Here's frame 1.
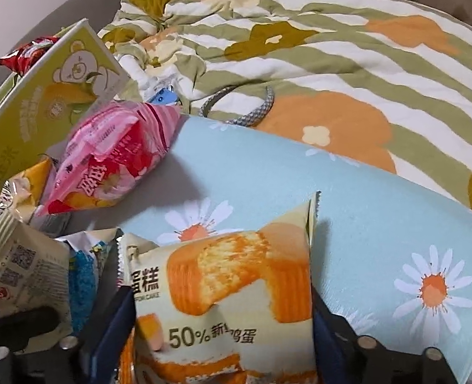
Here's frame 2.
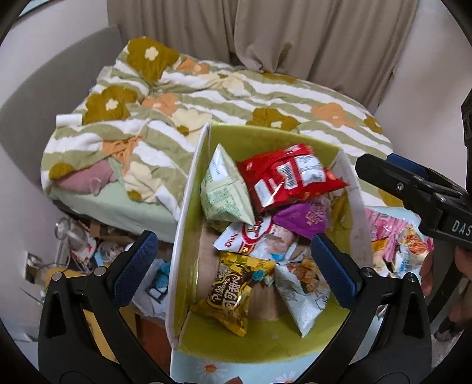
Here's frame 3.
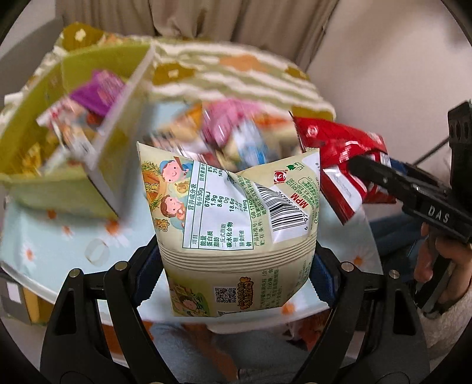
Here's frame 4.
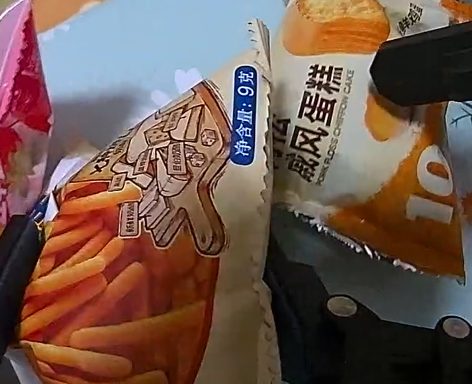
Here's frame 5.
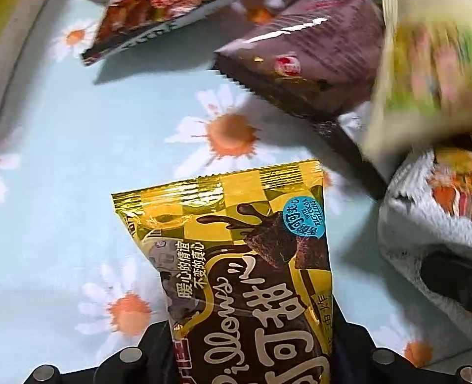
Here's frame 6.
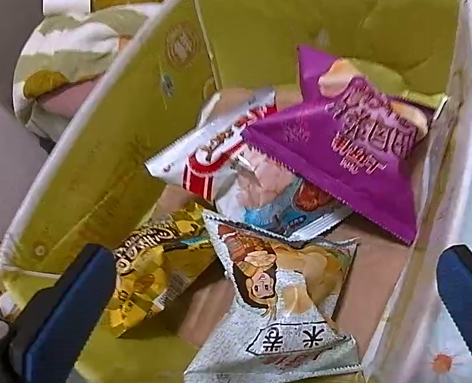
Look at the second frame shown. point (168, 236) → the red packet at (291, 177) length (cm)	56.2
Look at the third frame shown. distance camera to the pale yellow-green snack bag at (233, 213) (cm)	8.1
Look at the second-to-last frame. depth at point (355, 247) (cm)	14.8
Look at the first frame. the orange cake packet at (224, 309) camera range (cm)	8.7
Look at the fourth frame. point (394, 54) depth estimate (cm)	10.1
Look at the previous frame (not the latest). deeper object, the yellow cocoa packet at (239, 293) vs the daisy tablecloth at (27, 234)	daisy tablecloth
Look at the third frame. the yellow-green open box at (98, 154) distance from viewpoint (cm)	14.3
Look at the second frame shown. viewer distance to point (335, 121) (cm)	83.9
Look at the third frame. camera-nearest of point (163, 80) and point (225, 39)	point (163, 80)
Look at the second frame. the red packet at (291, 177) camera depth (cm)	23.6
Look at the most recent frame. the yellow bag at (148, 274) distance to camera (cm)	25.2
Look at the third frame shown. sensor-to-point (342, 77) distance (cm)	88.3
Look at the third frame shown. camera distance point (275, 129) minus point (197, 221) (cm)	17.2
